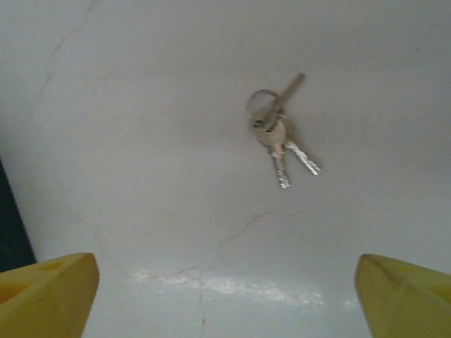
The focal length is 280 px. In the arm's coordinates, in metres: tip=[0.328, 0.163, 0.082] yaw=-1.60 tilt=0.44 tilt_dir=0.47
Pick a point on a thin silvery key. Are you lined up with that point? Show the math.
Thin silvery key: at (263, 119)
Where the gripper would land: (253, 218)
Offset right in the picture ≈ 0.005 m
Offset up in the picture ≈ 0.056 m
Picture right, in the arm's axes = (cos(yaw), sin(yaw)) = (cos(-1.60), sin(-1.60)) = (-0.029, -1.000)
Picture up, in the arm's axes = (-sin(yaw), cos(yaw)) = (1.000, -0.029)
Move = offset right * picture right + offset up * picture up = 0.005 * (-0.029, -1.000) + 0.056 * (1.000, -0.029) = (0.056, -0.007) m
Target = tip + move = (0.328, 0.163) + (0.056, -0.007) = (0.384, 0.156) m
Distance to move = sqrt(0.056^2 + (-0.007)^2) = 0.056 m
Lined up (within 0.02 m)? 0.056 >= 0.02, so no
